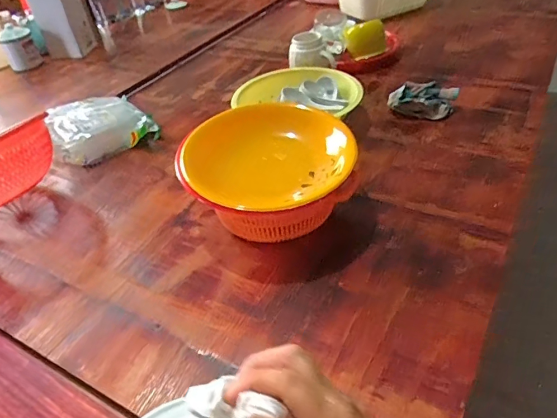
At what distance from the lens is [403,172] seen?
2.428 ft

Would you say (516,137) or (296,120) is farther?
(516,137)

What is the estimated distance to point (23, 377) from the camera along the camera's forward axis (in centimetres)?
51.4

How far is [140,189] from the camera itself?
78.4 centimetres

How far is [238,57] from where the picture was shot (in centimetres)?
121.2

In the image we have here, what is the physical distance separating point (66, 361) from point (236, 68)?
0.868 metres

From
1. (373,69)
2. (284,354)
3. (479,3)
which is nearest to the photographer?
(284,354)

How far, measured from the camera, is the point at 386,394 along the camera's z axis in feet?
1.485

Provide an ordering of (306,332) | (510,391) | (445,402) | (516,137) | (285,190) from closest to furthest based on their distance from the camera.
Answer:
(445,402) → (306,332) → (285,190) → (516,137) → (510,391)

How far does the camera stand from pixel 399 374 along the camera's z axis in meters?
0.470

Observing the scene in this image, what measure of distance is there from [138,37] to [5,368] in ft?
4.424

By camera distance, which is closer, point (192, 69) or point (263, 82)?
point (263, 82)

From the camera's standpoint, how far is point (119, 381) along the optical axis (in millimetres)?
501

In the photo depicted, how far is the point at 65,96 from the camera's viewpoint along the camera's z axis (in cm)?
121.3

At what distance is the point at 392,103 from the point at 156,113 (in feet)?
1.711

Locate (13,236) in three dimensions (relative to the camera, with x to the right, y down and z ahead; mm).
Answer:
(-460, 48, 768)

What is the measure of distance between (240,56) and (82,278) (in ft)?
2.646

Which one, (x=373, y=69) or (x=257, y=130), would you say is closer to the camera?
(x=257, y=130)

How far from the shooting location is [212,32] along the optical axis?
153.3 centimetres

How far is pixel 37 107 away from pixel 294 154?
0.860 metres

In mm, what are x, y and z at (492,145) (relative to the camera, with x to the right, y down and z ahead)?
(373, -112, 771)

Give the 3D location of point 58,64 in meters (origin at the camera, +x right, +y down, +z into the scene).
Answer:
(-0.630, -0.415, 1.269)

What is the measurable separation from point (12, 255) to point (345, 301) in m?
0.536
